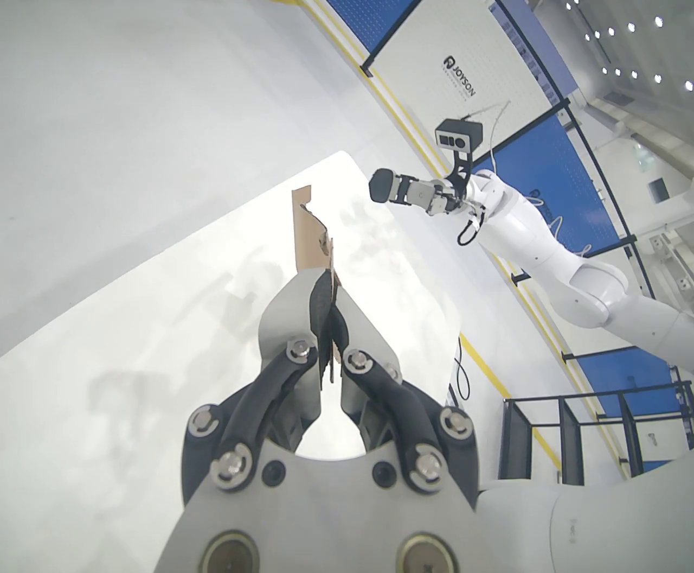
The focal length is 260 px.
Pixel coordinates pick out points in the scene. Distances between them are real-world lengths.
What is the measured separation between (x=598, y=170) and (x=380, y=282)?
288.5 centimetres

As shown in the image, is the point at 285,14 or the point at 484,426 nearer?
the point at 484,426

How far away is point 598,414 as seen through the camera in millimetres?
3066

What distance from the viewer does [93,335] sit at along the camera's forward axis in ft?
0.805

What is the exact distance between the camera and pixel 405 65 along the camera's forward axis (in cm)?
236.6

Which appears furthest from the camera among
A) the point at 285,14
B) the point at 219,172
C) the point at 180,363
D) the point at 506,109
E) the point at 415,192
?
the point at 506,109

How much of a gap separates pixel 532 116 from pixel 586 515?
2.876 m

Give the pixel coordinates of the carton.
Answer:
[306,239]

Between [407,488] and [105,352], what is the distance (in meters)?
0.310

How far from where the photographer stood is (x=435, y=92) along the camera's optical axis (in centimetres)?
237.3

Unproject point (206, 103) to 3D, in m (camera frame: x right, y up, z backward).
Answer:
(-0.603, 0.901, -1.198)

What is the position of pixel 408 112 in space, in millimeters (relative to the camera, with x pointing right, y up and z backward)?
(788, 1831, -2595)

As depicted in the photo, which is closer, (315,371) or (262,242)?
(315,371)

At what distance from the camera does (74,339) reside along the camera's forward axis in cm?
23.4

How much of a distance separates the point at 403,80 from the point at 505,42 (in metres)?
0.888

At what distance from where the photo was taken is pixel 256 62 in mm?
1538

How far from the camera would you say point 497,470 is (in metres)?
1.630

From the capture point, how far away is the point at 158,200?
92.5 cm
